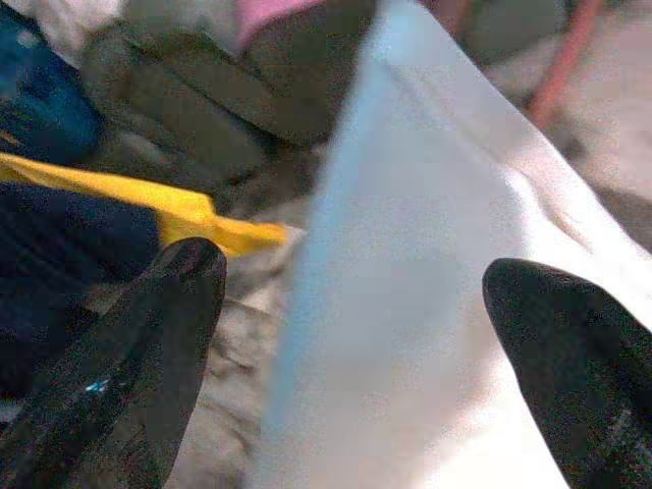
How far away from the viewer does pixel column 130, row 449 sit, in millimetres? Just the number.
60

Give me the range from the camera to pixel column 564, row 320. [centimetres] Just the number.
7.1

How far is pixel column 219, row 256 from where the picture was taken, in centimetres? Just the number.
9.9

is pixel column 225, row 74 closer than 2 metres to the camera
yep

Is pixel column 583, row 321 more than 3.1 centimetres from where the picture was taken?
yep

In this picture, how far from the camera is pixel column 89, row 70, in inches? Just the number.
34.9

